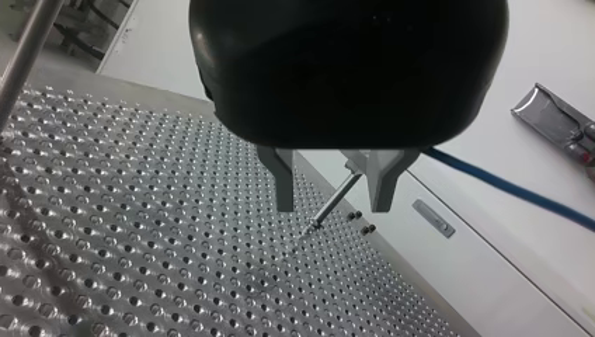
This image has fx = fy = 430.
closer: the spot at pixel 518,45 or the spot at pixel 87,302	The spot at pixel 87,302.
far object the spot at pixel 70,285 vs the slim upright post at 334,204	The slim upright post at 334,204.
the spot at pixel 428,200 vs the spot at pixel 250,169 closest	The spot at pixel 250,169.
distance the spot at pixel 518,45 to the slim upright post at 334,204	94.7 cm.
